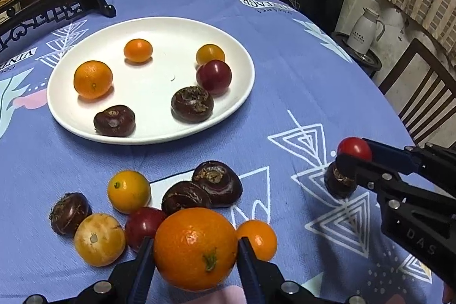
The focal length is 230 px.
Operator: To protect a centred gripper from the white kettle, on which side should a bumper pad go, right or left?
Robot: right
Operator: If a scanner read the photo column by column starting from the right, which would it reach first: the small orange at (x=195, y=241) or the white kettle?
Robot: the white kettle
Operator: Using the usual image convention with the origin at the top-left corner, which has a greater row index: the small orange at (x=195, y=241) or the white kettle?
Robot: the small orange
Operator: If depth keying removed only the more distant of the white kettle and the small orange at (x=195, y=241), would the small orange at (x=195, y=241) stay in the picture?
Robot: yes
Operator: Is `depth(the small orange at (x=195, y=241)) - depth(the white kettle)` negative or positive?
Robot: negative
